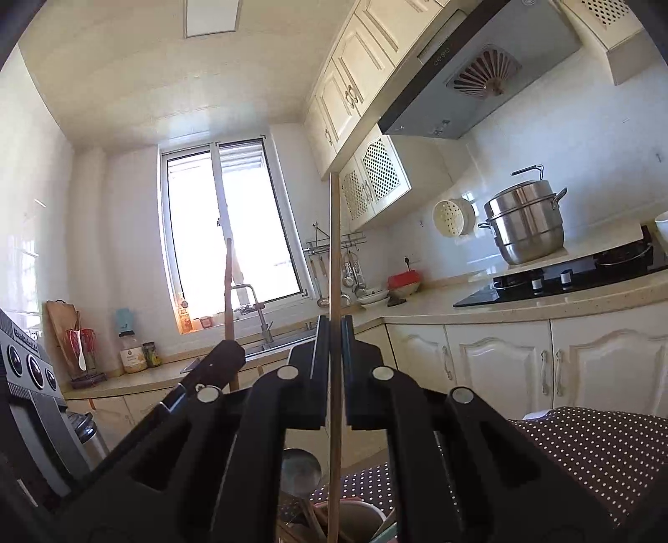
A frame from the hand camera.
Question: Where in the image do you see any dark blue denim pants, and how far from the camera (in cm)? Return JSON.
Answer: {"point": null, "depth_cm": null}

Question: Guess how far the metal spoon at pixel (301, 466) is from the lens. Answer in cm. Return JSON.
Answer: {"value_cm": 14.2}

